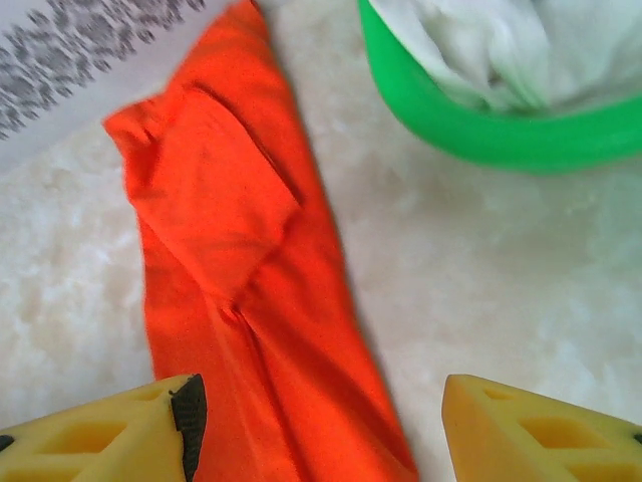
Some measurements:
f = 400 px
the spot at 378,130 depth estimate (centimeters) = 25.7
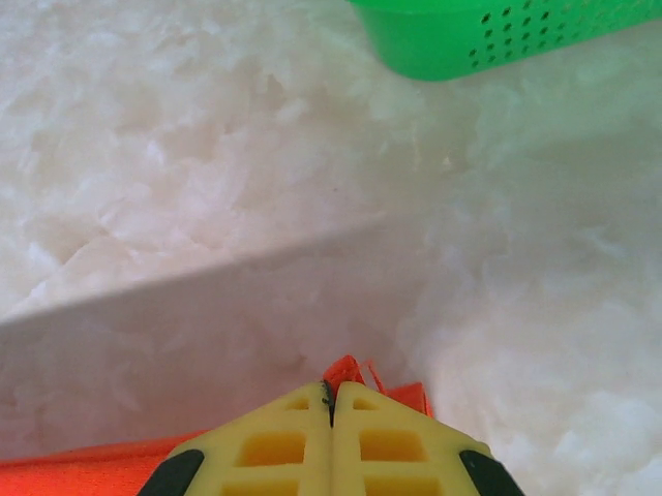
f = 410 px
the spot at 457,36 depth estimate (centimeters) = 15.4
